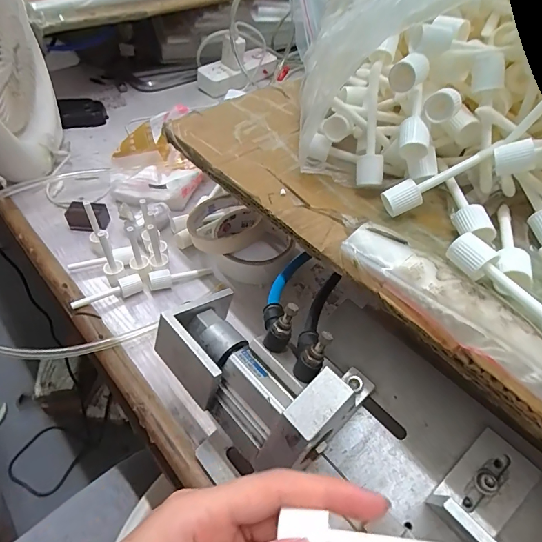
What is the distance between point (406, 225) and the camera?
0.25 m

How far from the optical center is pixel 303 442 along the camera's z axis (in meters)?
0.20

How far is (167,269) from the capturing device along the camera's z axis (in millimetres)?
388

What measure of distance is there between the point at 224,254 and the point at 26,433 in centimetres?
90.5

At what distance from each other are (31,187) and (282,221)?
35.8 cm

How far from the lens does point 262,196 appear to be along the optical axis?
10.83 inches

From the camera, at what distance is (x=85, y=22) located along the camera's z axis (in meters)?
0.54

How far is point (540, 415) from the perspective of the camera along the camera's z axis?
17.1 cm

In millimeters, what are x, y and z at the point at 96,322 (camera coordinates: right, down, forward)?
(-160, 47, 354)

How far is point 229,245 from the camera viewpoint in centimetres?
37.9

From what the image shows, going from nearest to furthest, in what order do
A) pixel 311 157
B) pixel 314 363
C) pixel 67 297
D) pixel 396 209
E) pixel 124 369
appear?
pixel 314 363, pixel 396 209, pixel 311 157, pixel 124 369, pixel 67 297

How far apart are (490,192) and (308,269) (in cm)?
19.3

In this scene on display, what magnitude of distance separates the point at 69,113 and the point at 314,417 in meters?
0.58

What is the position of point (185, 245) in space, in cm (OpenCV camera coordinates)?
(-9.3, -2.7, 42.1)

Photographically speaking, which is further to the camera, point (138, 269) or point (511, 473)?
point (138, 269)

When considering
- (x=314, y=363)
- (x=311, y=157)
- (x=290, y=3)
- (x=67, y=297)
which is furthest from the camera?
(x=290, y=3)

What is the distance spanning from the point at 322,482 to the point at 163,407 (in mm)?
179

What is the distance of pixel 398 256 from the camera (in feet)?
0.72

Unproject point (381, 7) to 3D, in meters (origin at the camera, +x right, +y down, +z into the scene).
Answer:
(0.063, -0.151, 0.222)

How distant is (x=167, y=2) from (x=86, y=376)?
0.84m

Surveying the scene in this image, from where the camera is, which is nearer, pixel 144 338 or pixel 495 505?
pixel 495 505

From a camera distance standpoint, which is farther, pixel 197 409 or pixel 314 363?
pixel 197 409

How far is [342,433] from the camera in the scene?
0.856ft
